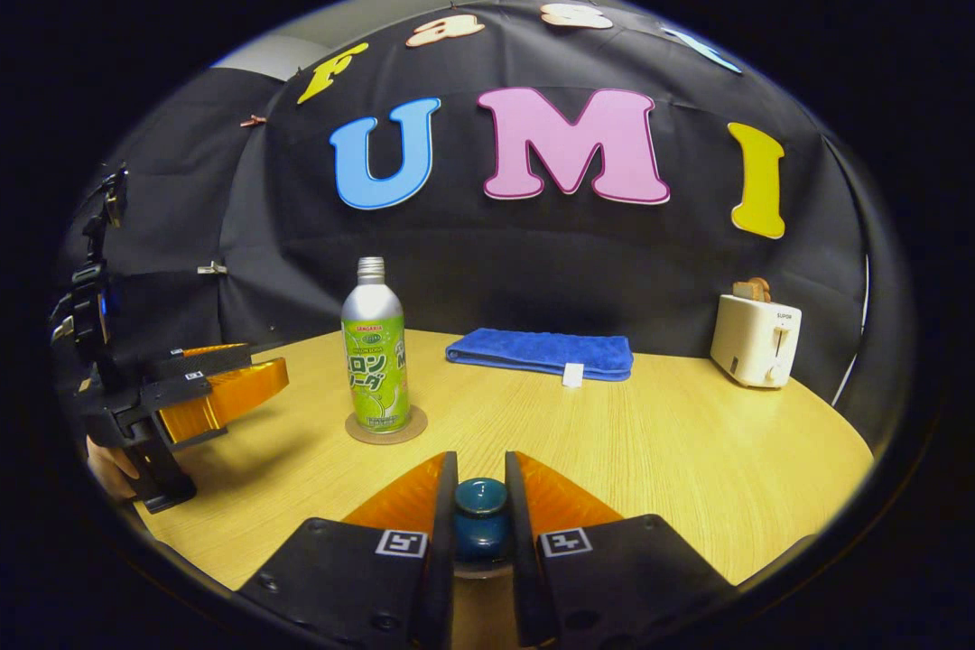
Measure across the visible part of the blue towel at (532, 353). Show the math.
Actual span ≈ 37.8 cm
Edge pixels: (446, 349), (632, 359)
Span in the image = sqrt((632 - 446)^2 + (359 - 349)^2) = 186 px
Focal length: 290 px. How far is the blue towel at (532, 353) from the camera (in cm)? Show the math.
Depth = focal length * actual span / span in the image = 290 * 37.8 / 186 = 58.9 cm
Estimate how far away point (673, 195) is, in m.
0.43
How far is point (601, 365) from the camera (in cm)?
49.5
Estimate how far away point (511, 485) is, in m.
0.11
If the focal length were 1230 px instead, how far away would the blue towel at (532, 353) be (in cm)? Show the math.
Depth = focal length * actual span / span in the image = 1230 * 37.8 / 186 = 250.0 cm
